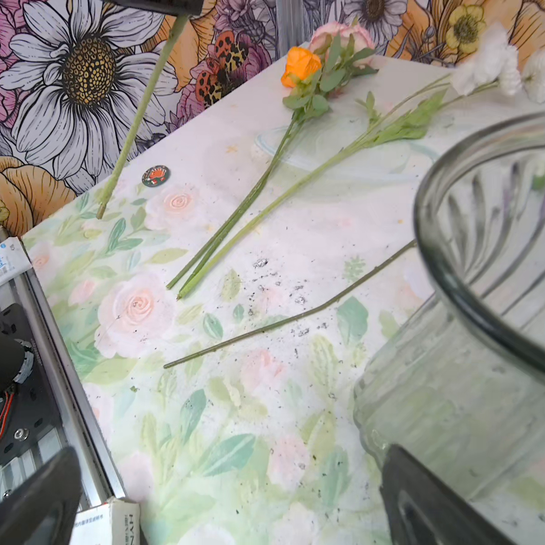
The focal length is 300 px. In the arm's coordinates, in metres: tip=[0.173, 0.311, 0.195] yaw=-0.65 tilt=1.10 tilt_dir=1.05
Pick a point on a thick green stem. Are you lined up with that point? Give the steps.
Thick green stem: pixel (282, 322)
Going straight down, the gripper lands at: (285, 497)
Error right in the image: about 0.014 m
Error up in the image: about 0.145 m
Image right, in the arm's axes = (cos(yaw), sin(yaw)) = (cos(-0.65), sin(-0.65)) = (0.796, -0.605)
Image up, in the arm's axes = (-sin(yaw), cos(yaw)) = (0.605, 0.796)
Move = error right * image right + error up * image up = 0.014 * (0.796, -0.605) + 0.145 * (0.605, 0.796) = (0.099, 0.107) m
New position = tip + move = (0.173, 0.311) + (0.099, 0.107) = (0.272, 0.418) m
Length of the move = sqrt(0.099^2 + 0.107^2) = 0.146 m
Lined up (within 0.02 m)? 0.146 >= 0.02, so no
